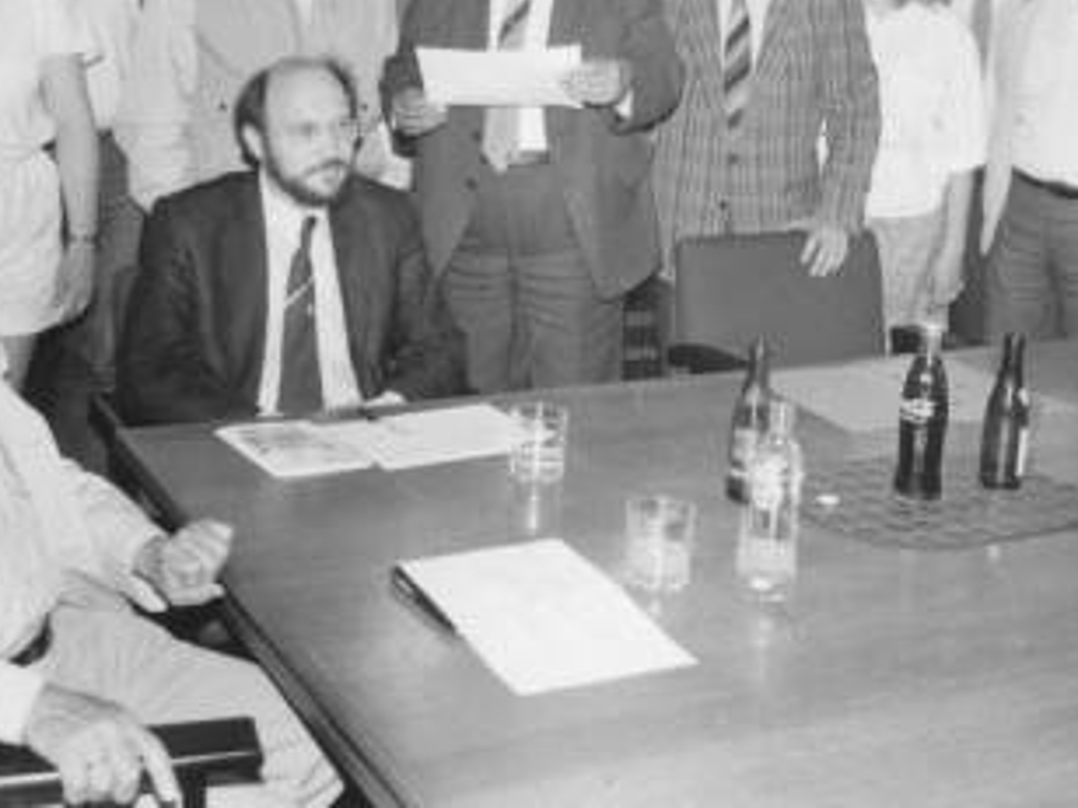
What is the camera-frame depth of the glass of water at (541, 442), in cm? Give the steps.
Edges: (538, 400), (538, 484)
Real span across the line of sight ~ 12.2 cm
Apparent span = 484 - 400 = 84 px
Focal length ~ 1600 px
Depth = focal length * real span / apparent span = 1600 * 12.2 / 84 = 232.4 cm
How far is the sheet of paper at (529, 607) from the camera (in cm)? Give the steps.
Edges: (397, 564), (697, 662)
Real span across the line of sight ~ 35.9 cm
Apparent span = sqrt((697 - 397)**2 + (662 - 564)**2) = 316 px
Depth = focal length * real span / apparent span = 1600 * 35.9 / 316 = 181.8 cm
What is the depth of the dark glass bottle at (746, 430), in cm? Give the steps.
Edges: (768, 345), (729, 500)
Real span across the line of sight ~ 23.4 cm
Apparent span = sqrt((768 - 729)**2 + (500 - 345)**2) = 160 px
Depth = focal length * real span / apparent span = 1600 * 23.4 / 160 = 234.0 cm
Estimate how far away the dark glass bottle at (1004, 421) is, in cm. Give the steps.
Edges: (1014, 332), (999, 490)
Real span across the line of sight ~ 23.0 cm
Apparent span = sqrt((1014 - 999)**2 + (490 - 332)**2) = 159 px
Depth = focal length * real span / apparent span = 1600 * 23.0 / 159 = 231.4 cm
